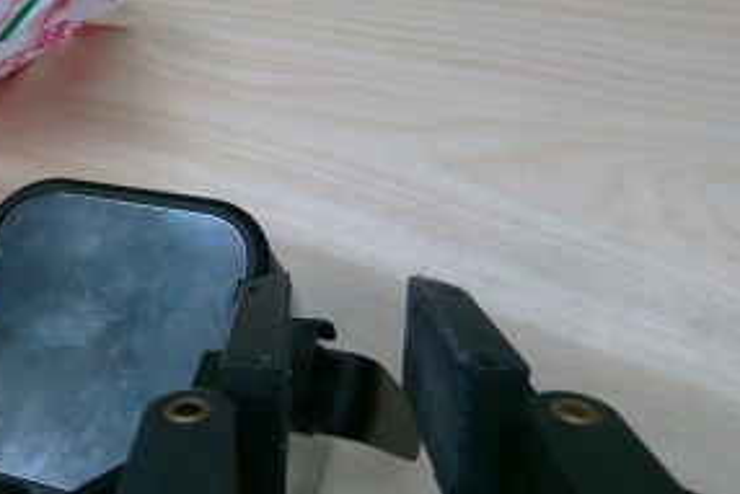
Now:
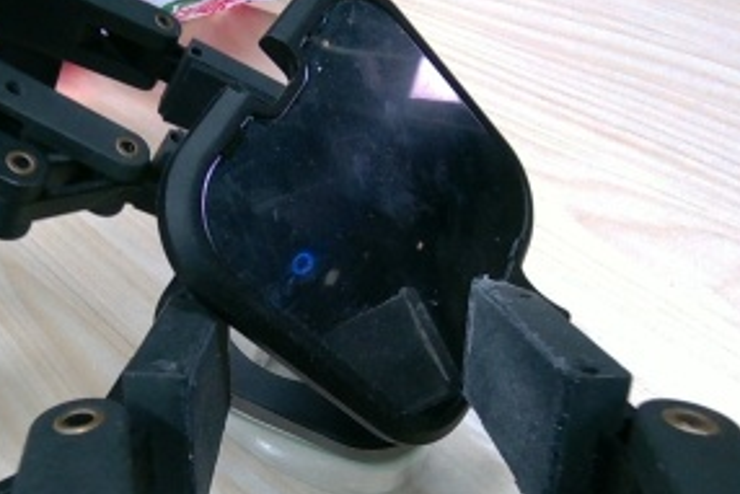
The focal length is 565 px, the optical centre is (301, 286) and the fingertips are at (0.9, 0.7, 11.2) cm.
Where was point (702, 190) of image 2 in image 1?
[569, 97]
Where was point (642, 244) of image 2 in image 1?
[513, 175]
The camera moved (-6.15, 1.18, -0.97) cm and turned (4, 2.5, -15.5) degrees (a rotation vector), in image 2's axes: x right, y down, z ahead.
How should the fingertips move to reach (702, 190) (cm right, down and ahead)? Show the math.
Same point in image 1: (569, 97)
Lens distortion: small
Corrected for the turn = (569, 97) rotated by (-4, -2.5, 15.5) degrees = (569, 215)
Parallax in x = 569 - 702 = -133 px
Pixels from centre = 569 - 301 = 268 px
Depth = (focal length * move right - pixels from centre * move ahead) / parallax = (565 * (-6.15) - 268 * (-0.97)) / (-133) = (-3474.75 - (-259.96)) / (-133) = -3214.79 / (-133) = 24.2 cm
Right of the camera: about 17.4 cm
Down from the camera: about -4.2 cm
Offset = (right, down, depth) - fingertips = (17.4, -4.2, 24.2) - (0.9, 0.7, 11.2) = (16.5, -4.9, 13.0) cm
Would closing now pinch that exact spot? no
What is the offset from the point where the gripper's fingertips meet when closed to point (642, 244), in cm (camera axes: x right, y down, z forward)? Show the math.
Same point in image 1: (513, 175)
Lens distortion: small
Corrected for the turn = (513, 175) rotated by (-4, -2.5, 15.5) degrees = (500, 272)
Parallax in x = 500 - 642 = -142 px
Pixels from centre = 500 - 301 = 199 px
Depth = (focal length * move right - pixels from centre * move ahead) / parallax = (565 * (-6.15) - 199 * (-0.97)) / (-142) = (-3474.75 - (-193.03)) / (-142) = -3281.72 / (-142) = 23.1 cm
Right of the camera: about 14.1 cm
Down from the camera: about -1.7 cm
Offset = (right, down, depth) - fingertips = (14.1, -1.7, 23.1) - (0.9, 0.7, 11.2) = (13.2, -2.4, 11.9) cm
Would closing now pinch that exact spot? no
